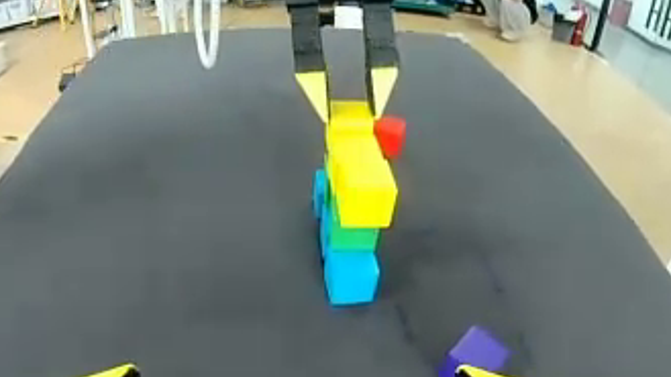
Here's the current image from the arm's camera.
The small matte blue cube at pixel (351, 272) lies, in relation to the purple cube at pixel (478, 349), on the left side of it in the image.
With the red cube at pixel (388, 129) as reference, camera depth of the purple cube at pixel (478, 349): closer.
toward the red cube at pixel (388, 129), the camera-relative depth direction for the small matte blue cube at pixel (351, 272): farther
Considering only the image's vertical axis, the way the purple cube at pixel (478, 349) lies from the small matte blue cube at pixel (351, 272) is down.
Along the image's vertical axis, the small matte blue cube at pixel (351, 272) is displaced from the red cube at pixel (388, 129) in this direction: down.
